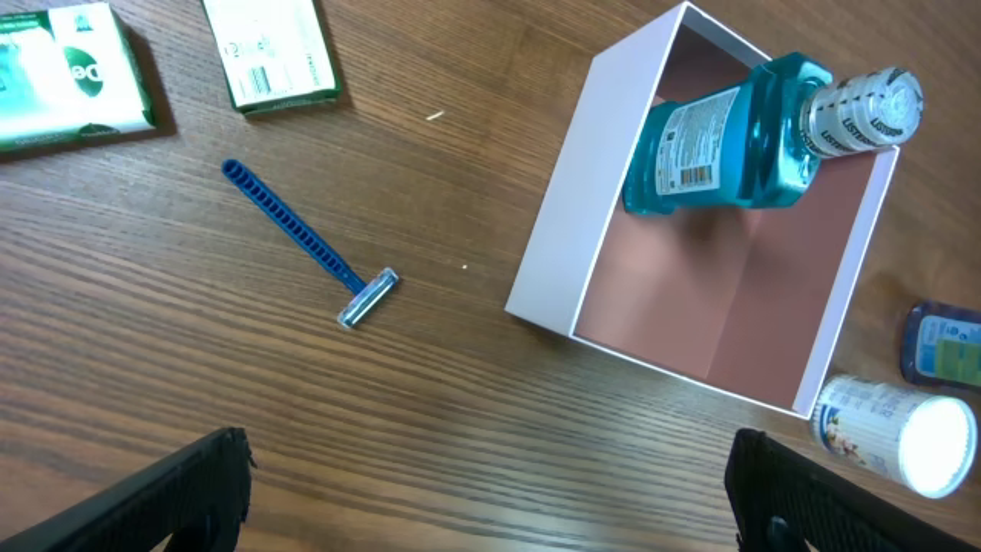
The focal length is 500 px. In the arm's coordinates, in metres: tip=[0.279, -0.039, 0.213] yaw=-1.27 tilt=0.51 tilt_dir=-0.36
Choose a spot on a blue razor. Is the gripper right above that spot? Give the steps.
Blue razor: at (307, 246)
Where the gripper would land: (372, 309)
Gap right in the image ≈ -0.038 m
Gap up in the image ≈ 0.039 m
Image right, in the arm's axes = (cos(yaw), sin(yaw)) = (cos(-1.27), sin(-1.27)) = (0.296, -0.955)
Image up, in the arm's axes = (-sin(yaw), cos(yaw)) = (0.955, 0.296)
Move = gap right × image right + gap up × image up = -0.038 × (0.296, -0.955) + 0.039 × (0.955, 0.296) = (0.026, 0.048) m
Target = tip + move = (0.279, -0.039) + (0.026, 0.048) = (0.305, 0.009) m
Length of the move = √(0.026² + 0.048²) = 0.055 m
Lined up (within 0.02 m)? 0.055 ≥ 0.02, so no
